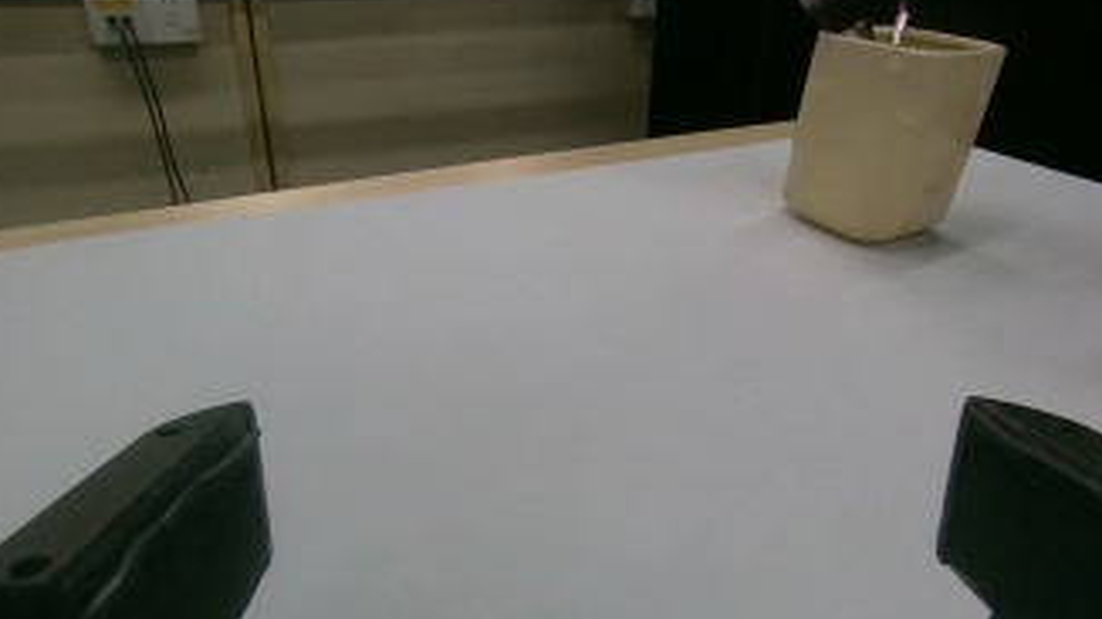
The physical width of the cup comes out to 9.9 cm.
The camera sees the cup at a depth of 38.9 cm.
